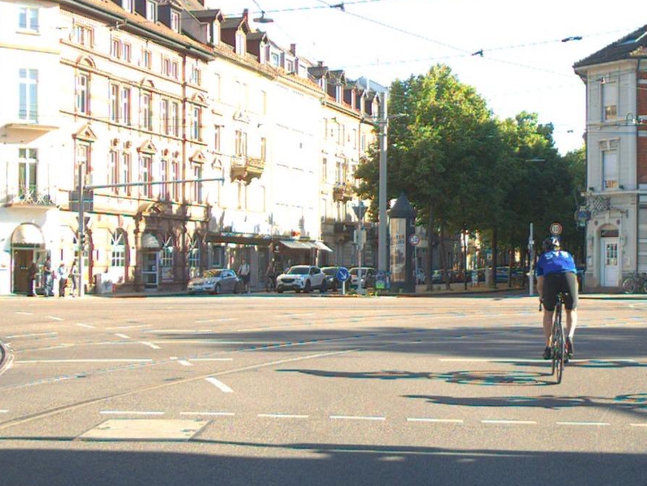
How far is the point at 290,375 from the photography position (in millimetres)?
14401

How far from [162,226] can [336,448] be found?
6238 centimetres

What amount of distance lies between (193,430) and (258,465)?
1512mm

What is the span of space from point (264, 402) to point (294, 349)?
21.2 ft

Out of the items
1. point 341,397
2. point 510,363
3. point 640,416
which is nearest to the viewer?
point 640,416

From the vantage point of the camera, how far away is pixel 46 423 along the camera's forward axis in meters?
10.2

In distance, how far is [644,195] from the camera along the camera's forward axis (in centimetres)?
5690

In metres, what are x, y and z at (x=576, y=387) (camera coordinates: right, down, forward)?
(2.93, 1.60, 13.28)

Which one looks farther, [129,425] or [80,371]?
[80,371]

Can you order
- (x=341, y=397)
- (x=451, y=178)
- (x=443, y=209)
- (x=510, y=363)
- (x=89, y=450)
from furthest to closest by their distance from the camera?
(x=443, y=209), (x=451, y=178), (x=510, y=363), (x=341, y=397), (x=89, y=450)

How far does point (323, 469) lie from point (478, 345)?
444 inches

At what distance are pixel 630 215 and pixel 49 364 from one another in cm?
4549

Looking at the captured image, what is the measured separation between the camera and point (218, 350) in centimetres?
1796

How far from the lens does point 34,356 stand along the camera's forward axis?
56.0ft

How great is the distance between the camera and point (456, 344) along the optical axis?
19285 millimetres

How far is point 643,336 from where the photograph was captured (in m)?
21.2

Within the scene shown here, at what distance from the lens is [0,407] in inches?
440

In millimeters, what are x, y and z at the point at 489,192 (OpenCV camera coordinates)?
(9964, -2862, 69228)

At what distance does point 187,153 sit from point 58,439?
6561cm

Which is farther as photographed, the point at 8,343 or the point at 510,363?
the point at 8,343

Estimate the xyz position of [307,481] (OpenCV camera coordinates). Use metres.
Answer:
(-0.11, 1.52, 7.79)

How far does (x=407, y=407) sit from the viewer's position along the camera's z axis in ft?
37.3

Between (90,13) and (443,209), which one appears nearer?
(90,13)
